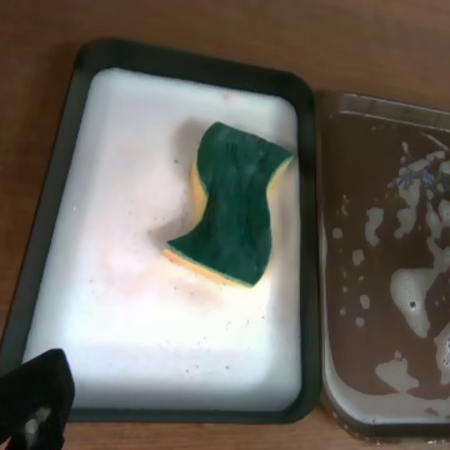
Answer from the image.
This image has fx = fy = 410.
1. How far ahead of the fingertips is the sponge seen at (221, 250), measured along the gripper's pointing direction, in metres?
Around 0.171 metres.
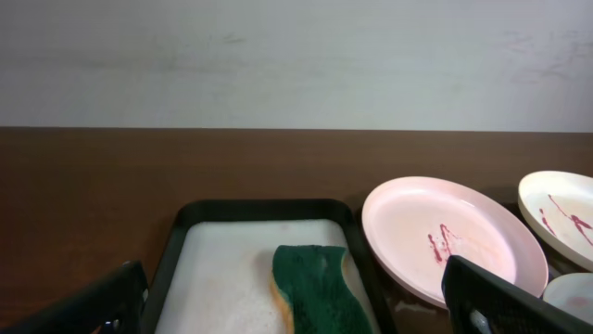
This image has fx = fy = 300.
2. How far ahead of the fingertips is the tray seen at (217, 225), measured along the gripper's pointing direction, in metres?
Around 0.212 metres.
